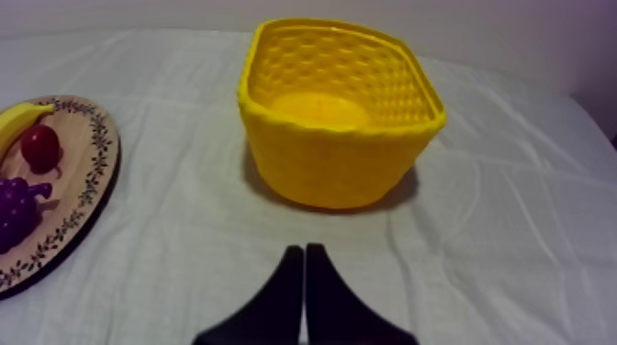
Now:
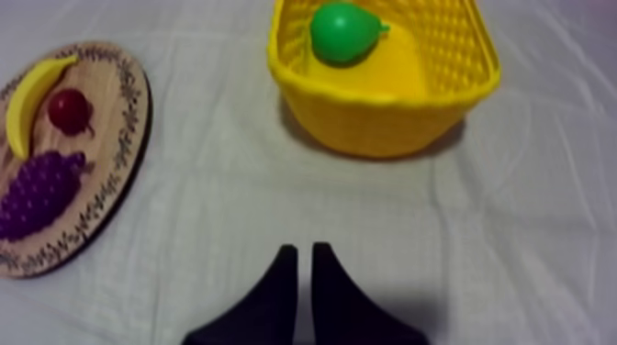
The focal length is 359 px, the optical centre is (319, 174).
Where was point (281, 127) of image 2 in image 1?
[243, 182]
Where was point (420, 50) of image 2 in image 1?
[373, 121]
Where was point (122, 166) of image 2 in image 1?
[87, 203]
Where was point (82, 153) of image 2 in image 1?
[49, 184]
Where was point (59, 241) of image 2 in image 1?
[12, 269]
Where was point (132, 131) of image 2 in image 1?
[100, 174]
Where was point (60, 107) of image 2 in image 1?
[33, 140]
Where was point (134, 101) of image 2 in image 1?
[104, 149]
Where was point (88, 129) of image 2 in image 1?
[56, 171]
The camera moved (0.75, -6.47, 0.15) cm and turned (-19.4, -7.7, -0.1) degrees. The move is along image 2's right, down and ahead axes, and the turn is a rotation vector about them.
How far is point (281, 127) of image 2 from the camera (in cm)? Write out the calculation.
In image 1: (243, 182)
Lens distortion: small
Corrected for the turn = (243, 182) rotated by (19.4, 7.7, 0.1) degrees = (290, 57)
Parallax in y = 57 - 127 = -70 px
Pixels from centre = 57 - 174 = -117 px
Depth = (focal length × move down - pixels from centre × move ahead) / parallax = (359 × (-6.47) - (-117) × 0.15) / (-70) = (-2322.73 - (-17.55)) / (-70) = -2305.18 / (-70) = 32.9 cm
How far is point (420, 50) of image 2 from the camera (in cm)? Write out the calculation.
In image 1: (373, 121)
Lens distortion: too large to triangulate
Estimated depth ≈ 37.7 cm
